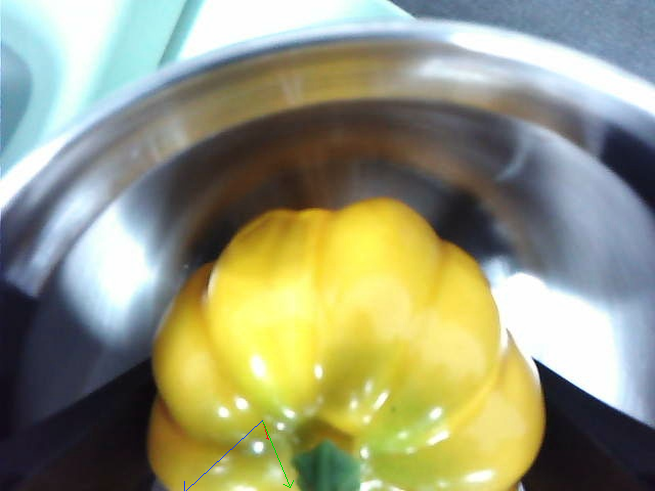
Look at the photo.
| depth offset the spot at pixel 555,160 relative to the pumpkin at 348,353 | 52 millimeters. |
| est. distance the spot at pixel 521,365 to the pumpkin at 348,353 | 34 millimeters. |
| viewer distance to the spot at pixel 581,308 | 130 millimeters. |
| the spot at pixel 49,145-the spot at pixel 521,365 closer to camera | The spot at pixel 521,365. |
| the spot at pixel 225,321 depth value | 71 millimeters. |
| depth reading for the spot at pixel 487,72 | 109 millimeters. |
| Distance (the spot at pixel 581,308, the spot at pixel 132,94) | 132 millimeters. |
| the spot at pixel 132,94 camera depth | 114 millimeters. |
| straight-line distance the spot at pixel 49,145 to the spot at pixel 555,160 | 127 millimeters. |
